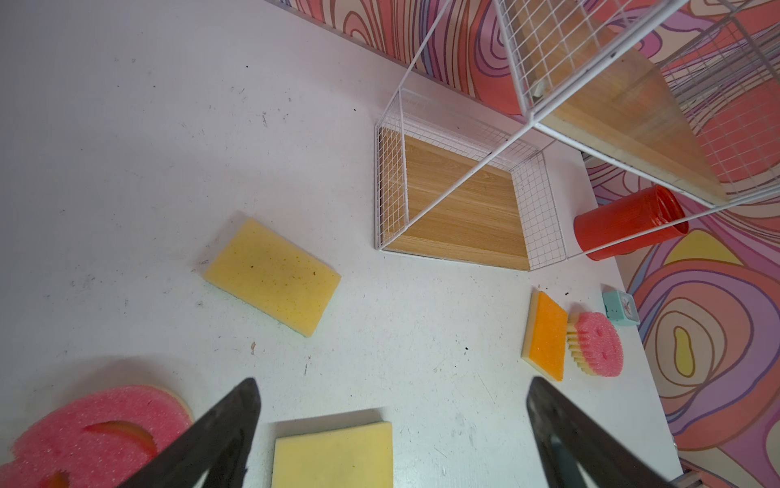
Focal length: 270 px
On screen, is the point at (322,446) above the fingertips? no
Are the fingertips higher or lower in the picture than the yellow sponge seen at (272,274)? lower
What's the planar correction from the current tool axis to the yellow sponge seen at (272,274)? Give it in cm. 12.1 cm to the left; 6.7 cm down
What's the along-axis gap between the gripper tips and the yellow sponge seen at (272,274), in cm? 17.0 cm
